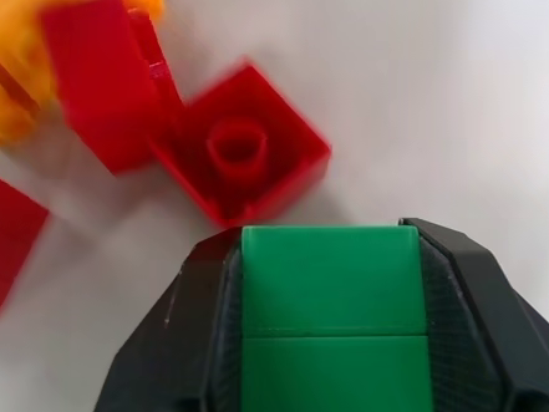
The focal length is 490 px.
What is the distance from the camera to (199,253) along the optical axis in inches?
3.31

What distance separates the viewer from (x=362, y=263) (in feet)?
0.281

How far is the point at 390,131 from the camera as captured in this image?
0.446ft

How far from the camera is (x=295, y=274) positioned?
85 millimetres

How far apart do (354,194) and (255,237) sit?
0.050 m

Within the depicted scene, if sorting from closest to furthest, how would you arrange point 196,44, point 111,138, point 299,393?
point 299,393
point 111,138
point 196,44

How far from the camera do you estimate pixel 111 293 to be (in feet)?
0.404

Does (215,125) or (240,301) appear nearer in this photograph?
(240,301)

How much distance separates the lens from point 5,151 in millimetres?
132

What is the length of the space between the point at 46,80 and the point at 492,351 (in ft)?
0.387

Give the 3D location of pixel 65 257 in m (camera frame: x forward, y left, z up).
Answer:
(0.125, 0.052, -0.013)

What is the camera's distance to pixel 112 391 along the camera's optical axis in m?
0.062

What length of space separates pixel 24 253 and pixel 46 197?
1.5 centimetres

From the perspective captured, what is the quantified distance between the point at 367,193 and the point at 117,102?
0.066 metres

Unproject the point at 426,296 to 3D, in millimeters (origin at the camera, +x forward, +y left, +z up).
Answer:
(82, -26, -15)

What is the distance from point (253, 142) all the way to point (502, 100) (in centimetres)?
7.8

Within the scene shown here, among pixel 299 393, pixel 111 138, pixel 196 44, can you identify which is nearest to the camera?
pixel 299 393

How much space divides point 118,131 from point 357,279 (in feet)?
0.209

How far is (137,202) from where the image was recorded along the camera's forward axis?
0.129 meters

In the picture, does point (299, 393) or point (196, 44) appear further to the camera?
point (196, 44)

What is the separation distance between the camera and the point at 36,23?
11.3 centimetres

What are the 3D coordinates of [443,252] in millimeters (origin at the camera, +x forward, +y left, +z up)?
(78, -27, -7)

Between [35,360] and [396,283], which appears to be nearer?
[396,283]
